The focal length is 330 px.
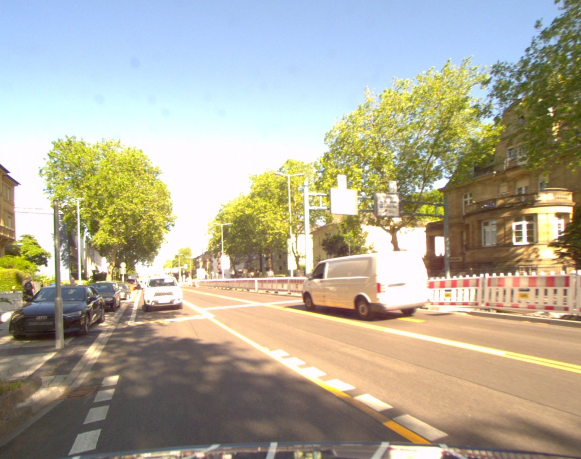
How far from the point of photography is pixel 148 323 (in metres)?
11.7

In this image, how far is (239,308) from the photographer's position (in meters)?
15.4

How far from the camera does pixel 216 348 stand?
7294 millimetres

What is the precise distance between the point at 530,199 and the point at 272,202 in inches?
1133

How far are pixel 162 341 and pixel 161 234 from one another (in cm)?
4075

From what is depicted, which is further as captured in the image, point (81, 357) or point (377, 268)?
point (377, 268)

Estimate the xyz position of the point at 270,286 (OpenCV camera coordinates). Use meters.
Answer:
(-1.63, 4.43, 24.81)

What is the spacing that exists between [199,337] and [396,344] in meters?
5.17

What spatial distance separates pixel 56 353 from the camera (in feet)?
23.1

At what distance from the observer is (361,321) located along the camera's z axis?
10056 millimetres

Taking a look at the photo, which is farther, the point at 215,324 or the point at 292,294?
the point at 292,294

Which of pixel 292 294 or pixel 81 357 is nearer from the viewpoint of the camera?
pixel 81 357

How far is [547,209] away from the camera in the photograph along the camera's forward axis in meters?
27.2

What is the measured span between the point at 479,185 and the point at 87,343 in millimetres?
37495

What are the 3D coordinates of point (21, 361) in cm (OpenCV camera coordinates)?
(-587, 286, 652)

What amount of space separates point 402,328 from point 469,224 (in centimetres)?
2803

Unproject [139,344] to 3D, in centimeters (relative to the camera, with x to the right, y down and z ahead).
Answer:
(-406, 305, 824)

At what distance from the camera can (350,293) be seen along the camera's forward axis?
392 inches

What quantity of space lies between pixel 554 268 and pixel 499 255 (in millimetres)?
3728

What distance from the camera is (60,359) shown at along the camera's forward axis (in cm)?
665

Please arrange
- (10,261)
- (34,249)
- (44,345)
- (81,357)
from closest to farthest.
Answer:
(81,357) → (44,345) → (10,261) → (34,249)

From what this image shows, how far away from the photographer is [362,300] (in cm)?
939

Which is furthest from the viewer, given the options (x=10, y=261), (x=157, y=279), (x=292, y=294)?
(x=10, y=261)
